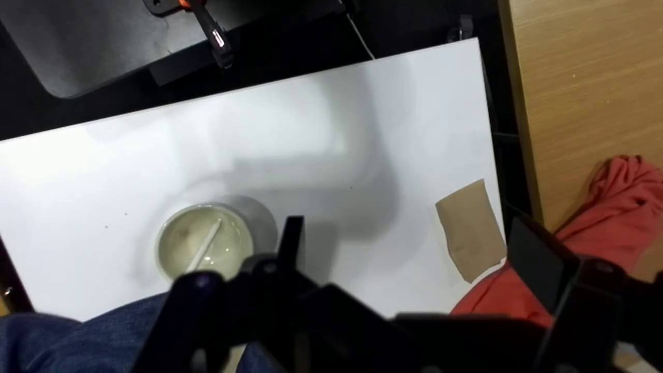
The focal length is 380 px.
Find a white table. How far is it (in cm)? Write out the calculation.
Pixel: (362, 155)
Edge pixels: (16, 267), (495, 168)
Size in pixels = sqrt((495 - 16)**2 + (267 - 168)**2) = 489 px
True size ~ 75.8 cm
Depth = focal length * true size / size in pixels = 380 * 75.8 / 489 = 58.9 cm
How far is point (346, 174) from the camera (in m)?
0.618
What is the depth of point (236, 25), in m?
0.456
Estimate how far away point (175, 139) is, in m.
0.540
